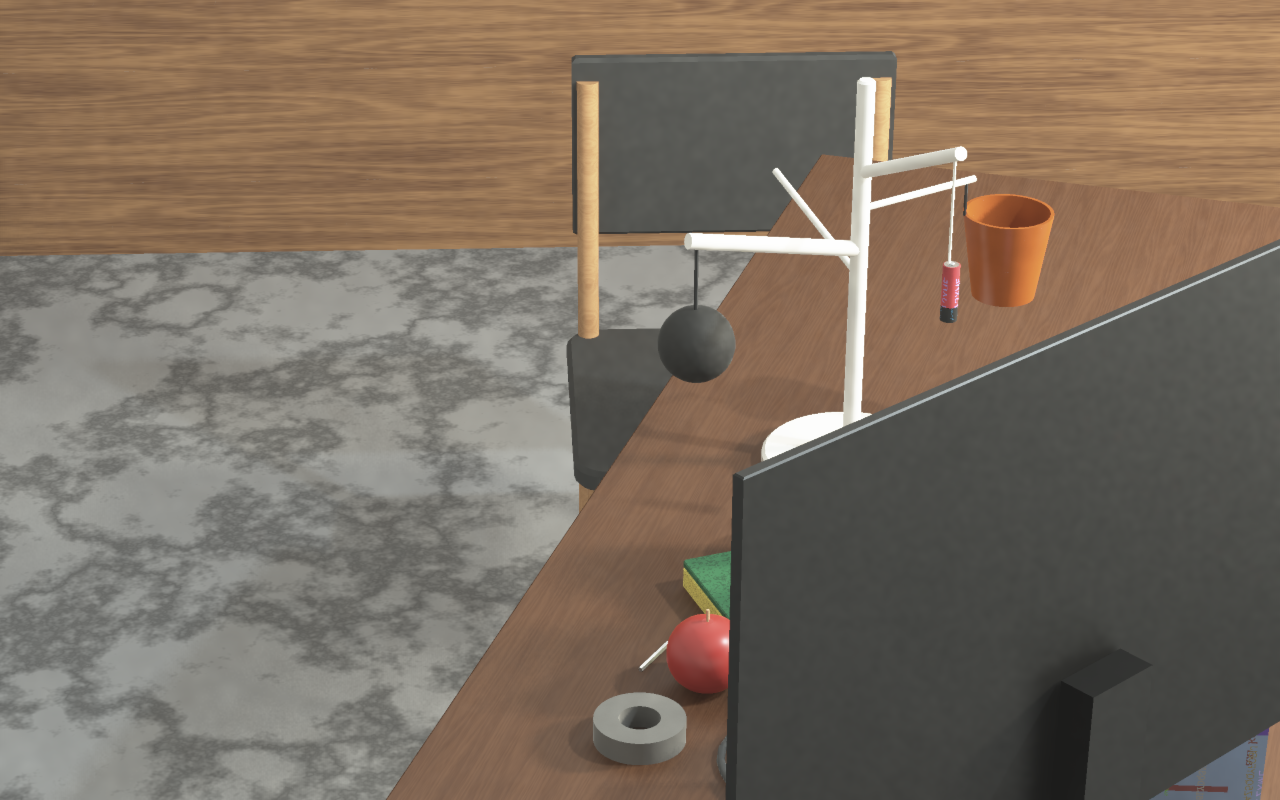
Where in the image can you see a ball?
[696, 344]

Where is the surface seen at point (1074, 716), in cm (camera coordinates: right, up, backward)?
(25.9, -18.9, -166.3)

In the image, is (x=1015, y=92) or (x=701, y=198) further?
(x=1015, y=92)

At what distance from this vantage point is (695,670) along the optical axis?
2133 mm

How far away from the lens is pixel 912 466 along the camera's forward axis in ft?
4.90

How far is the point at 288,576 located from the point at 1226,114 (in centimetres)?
205.2

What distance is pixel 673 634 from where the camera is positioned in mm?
2153

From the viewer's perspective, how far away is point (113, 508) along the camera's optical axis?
13.976ft

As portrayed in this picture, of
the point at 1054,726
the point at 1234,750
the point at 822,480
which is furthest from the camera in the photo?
the point at 1234,750

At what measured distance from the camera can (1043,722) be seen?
1668 mm

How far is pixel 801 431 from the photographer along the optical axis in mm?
2532

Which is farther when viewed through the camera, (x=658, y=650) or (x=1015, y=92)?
(x=1015, y=92)

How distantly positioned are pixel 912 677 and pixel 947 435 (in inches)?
5.82

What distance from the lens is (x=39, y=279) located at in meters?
5.02

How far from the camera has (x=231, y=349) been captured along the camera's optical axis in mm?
4764

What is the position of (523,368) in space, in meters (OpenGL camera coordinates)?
(-0.197, 0.053, -4.703)

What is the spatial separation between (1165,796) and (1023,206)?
66.6 cm

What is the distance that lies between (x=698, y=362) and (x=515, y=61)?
2721mm
